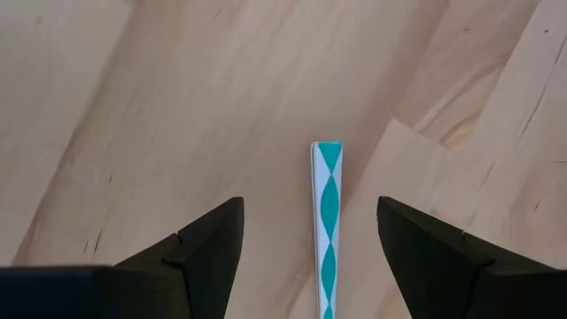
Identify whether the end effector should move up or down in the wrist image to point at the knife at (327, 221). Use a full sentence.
For the fingers to point right at the knife at (327, 221), the wrist-cam view says move down.
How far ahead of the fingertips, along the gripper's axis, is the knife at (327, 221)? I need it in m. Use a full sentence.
Along where the gripper points, the separation between its tips and the knife at (327, 221) is 0.031 meters.
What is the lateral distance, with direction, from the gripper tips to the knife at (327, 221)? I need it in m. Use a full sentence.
The left/right gap between the gripper fingers and the knife at (327, 221) measures 0.011 meters right.
